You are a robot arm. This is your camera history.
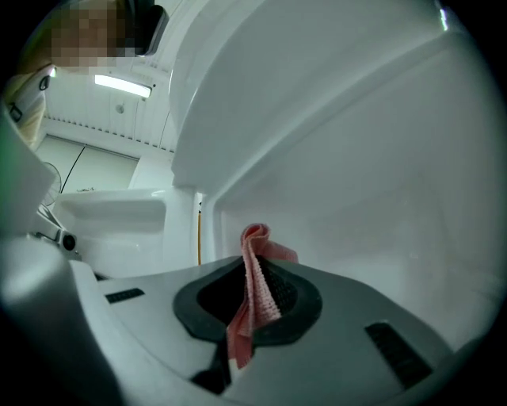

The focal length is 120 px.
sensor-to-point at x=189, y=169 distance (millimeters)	106
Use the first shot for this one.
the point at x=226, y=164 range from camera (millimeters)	98
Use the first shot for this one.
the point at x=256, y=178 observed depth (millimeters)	83
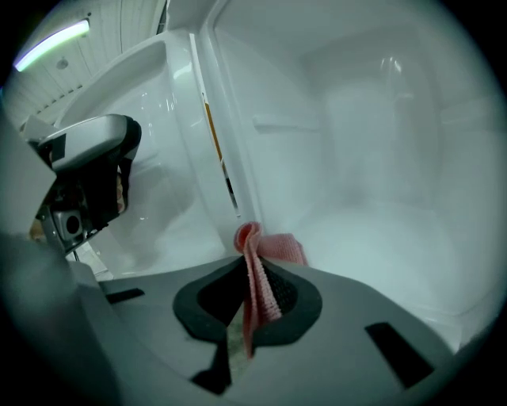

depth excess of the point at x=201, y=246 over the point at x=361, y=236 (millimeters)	57
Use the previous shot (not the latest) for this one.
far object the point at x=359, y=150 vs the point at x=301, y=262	point at x=301, y=262
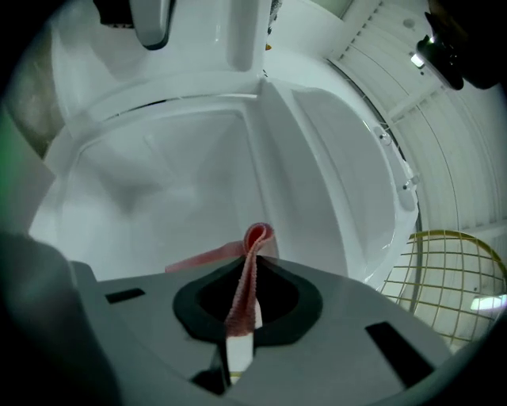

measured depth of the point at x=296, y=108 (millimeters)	102
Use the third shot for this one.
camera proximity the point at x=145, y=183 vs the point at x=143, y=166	point at x=143, y=166
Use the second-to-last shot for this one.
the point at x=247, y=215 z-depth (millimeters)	152
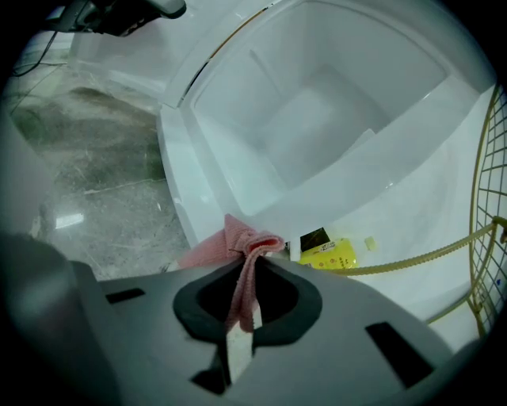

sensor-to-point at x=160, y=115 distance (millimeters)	141
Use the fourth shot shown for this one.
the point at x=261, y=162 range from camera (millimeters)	258
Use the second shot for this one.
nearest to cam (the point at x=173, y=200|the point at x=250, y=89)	point at x=250, y=89
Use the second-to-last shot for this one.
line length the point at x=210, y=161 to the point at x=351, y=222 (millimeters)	248
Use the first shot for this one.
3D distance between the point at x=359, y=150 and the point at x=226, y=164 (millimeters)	137
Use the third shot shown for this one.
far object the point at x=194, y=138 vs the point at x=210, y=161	point at x=210, y=161
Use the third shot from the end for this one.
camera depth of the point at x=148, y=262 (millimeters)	155
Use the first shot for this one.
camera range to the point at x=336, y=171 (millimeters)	118
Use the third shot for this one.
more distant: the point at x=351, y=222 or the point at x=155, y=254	point at x=155, y=254
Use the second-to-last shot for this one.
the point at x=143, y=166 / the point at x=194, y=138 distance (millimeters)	120
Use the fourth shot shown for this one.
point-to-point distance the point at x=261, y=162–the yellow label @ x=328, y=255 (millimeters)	262
